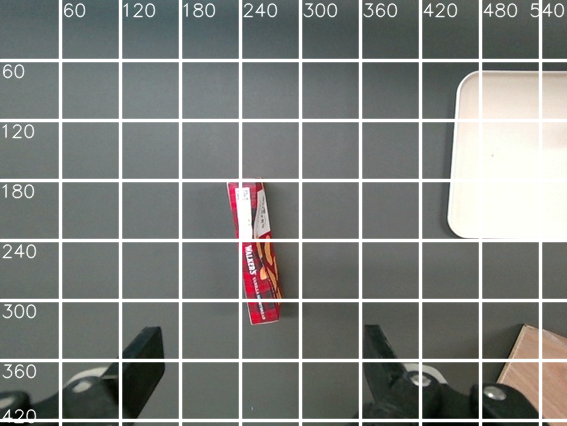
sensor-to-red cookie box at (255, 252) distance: 21 inches
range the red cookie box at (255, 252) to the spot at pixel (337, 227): 6 inches
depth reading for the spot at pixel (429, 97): 22 inches
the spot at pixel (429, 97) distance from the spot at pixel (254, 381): 23 inches
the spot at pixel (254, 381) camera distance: 24 inches
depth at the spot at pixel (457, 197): 22 inches
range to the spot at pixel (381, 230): 23 inches
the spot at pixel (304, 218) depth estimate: 23 inches
